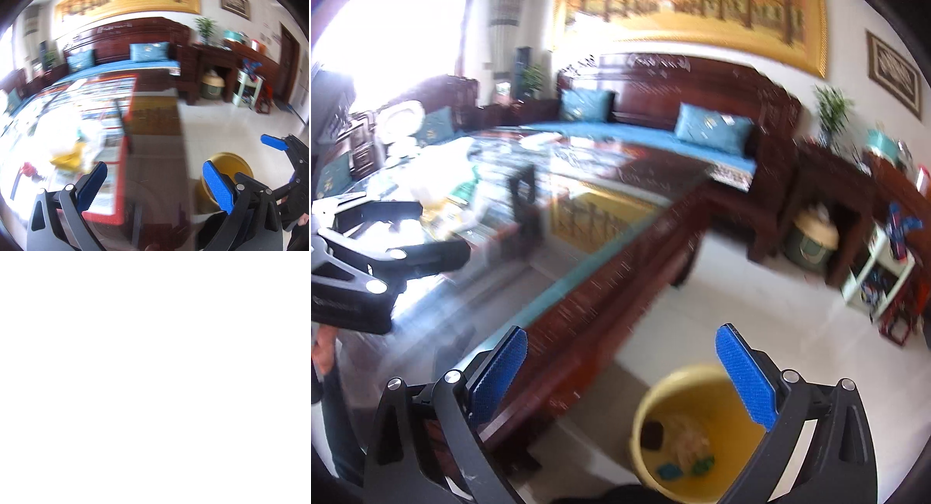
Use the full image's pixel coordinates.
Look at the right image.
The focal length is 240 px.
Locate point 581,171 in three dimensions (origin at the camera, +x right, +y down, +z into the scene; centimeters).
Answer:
(-8.1, -19.0, 47.9)

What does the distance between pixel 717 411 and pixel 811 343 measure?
0.657m

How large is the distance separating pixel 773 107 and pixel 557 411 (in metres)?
1.807

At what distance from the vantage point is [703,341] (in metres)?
0.755

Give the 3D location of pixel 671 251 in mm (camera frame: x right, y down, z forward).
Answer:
(127, -23, 565)

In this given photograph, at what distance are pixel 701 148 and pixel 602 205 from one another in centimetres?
121.8

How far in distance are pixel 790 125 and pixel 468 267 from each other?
1.762 meters

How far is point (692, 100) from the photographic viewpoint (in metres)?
1.339

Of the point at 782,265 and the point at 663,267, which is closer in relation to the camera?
the point at 663,267

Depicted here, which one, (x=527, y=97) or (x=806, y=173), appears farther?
(x=527, y=97)

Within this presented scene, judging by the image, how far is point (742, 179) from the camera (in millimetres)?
966

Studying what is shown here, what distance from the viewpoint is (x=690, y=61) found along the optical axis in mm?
1185

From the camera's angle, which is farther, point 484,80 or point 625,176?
point 484,80

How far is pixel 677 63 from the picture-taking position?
1.238m

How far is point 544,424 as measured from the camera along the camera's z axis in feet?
0.887

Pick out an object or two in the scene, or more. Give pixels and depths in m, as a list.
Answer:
- bucket [722, 400]: 0.429 m
- pale wrapper [689, 440]: 0.451 m

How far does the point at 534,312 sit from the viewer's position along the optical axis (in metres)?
0.192

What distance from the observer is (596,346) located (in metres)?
0.364
